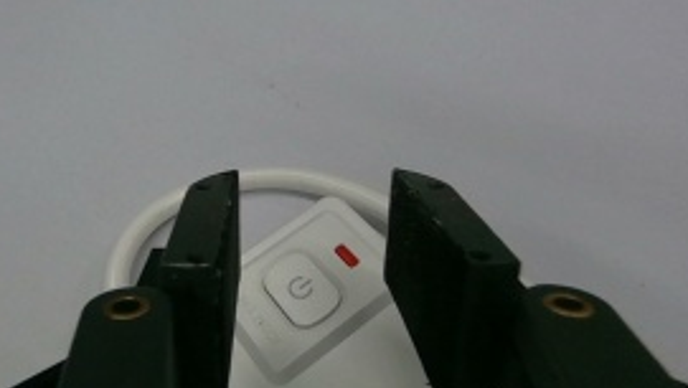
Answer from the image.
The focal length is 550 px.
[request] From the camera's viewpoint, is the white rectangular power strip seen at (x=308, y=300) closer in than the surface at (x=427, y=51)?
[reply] Yep.
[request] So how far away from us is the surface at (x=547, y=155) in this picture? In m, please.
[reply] 0.185
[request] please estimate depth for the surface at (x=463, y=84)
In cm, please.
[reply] 20.5
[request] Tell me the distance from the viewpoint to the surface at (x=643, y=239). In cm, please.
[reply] 16.6
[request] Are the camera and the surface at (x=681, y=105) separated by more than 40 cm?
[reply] Nope.
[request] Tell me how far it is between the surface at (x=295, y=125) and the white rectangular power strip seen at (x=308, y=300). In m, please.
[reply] 0.084
